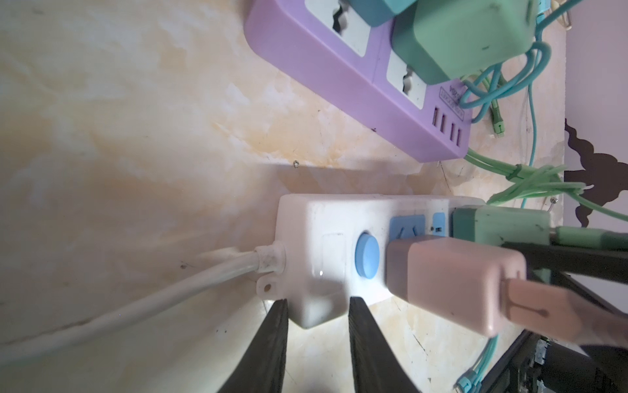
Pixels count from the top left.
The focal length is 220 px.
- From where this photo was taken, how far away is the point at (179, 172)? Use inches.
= 3.5
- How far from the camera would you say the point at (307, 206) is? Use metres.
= 0.089
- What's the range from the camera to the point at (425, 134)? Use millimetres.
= 137
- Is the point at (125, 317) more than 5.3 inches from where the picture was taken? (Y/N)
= N.
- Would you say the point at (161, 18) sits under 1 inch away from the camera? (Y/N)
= N.
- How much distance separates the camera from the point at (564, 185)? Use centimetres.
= 14.9
